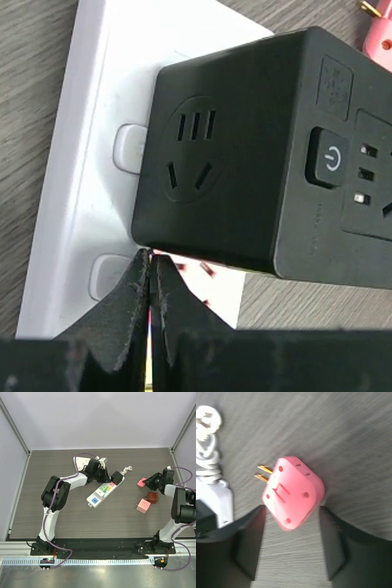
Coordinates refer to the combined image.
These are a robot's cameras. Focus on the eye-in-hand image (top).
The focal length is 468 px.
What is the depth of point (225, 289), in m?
0.174
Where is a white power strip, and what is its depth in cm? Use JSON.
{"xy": [95, 128], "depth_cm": 13.9}
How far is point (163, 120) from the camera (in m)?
0.142
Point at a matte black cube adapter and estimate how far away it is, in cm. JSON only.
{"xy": [255, 141], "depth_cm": 11.0}
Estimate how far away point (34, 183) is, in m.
0.162
